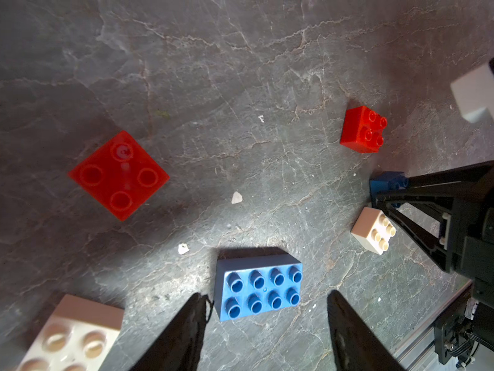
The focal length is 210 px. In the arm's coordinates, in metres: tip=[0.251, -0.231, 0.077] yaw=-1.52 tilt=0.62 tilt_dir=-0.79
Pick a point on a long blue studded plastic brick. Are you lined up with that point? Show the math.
Long blue studded plastic brick: pixel (258, 282)
Where the gripper would land if it went straight down: (224, 251)
Error right in the picture: about 0.018 m
Error up in the picture: about -0.017 m
Picture right, in the arm's axes = (cos(yaw), sin(yaw)) = (cos(-1.52), sin(-1.52)) = (0.051, -0.999)
Picture up, in the arm's axes = (-sin(yaw), cos(yaw)) = (0.999, 0.051)
Move = error right * picture right + error up * picture up = 0.018 * (0.051, -0.999) + (-0.017) * (0.999, 0.051) = (-0.016, -0.019) m
Goal = tip + move = (0.251, -0.231) + (-0.016, -0.019) = (0.235, -0.250) m
Length of the move = sqrt((-0.016)^2 + (-0.019)^2) = 0.025 m
Lined up (within 0.02 m)? 0.025 >= 0.02, so no
